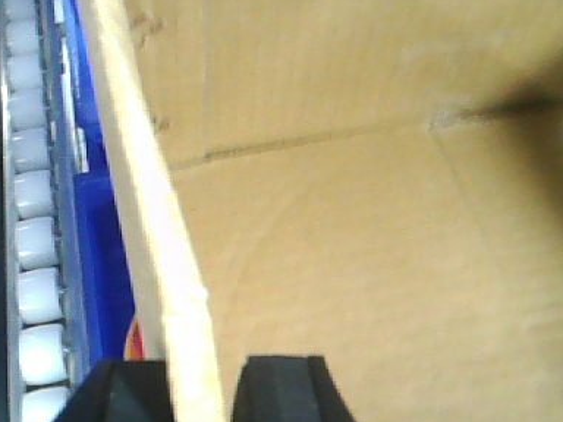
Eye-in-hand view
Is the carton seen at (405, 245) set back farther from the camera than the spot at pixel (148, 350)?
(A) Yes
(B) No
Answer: (A) Yes
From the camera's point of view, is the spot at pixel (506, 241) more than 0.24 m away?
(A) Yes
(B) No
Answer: (A) Yes
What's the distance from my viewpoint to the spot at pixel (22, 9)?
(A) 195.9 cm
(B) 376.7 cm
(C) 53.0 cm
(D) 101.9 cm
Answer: (C) 53.0 cm
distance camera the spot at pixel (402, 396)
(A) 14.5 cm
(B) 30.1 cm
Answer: (B) 30.1 cm
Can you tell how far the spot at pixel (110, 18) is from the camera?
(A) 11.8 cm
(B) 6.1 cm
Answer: (A) 11.8 cm
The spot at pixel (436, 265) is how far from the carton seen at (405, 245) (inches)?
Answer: 0.6 in
